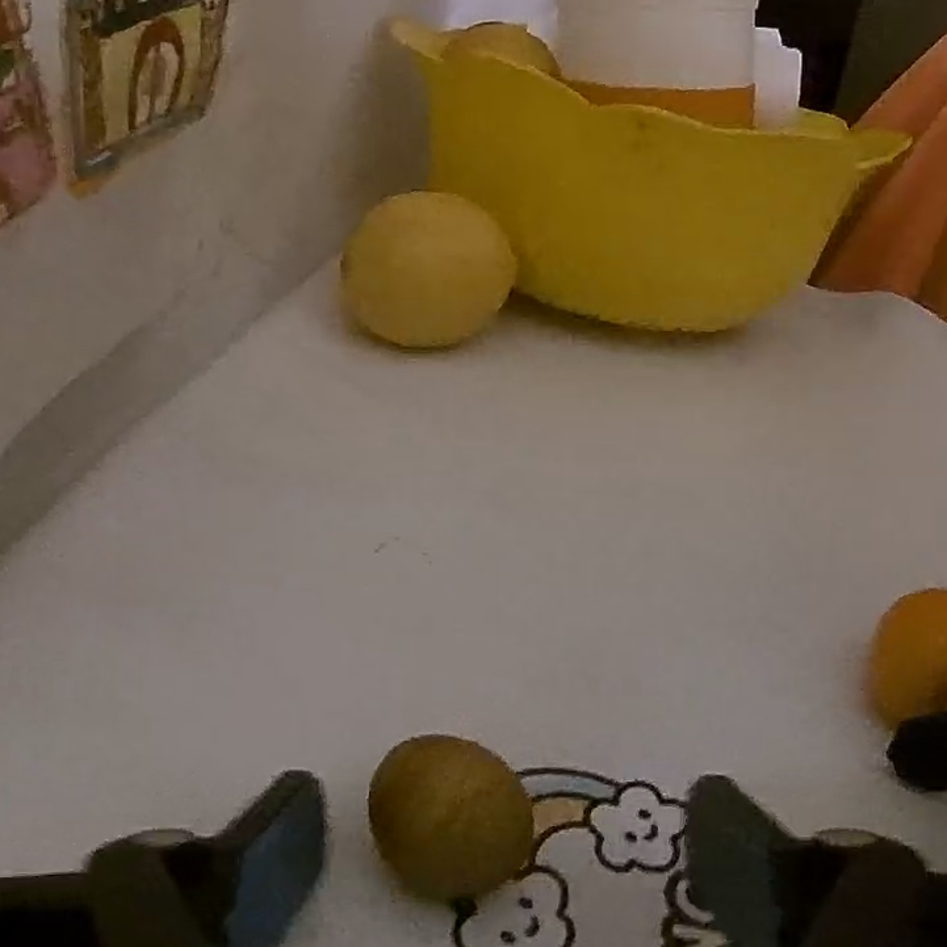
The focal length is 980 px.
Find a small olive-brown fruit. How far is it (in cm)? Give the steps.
Location: (451, 818)
Edges: (398, 743), (498, 888)
Size in pixels = √((498 - 398)² + (888 - 743)²) = 176 px
Physical size ≈ 3.0 cm
Depth = focal length · physical size / size in pixels = 980 · 3.0 / 176 = 16.7 cm
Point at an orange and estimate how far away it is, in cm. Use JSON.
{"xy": [937, 654], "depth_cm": 20.8}
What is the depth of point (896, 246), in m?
0.696
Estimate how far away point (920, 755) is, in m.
0.197
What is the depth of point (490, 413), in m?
0.311
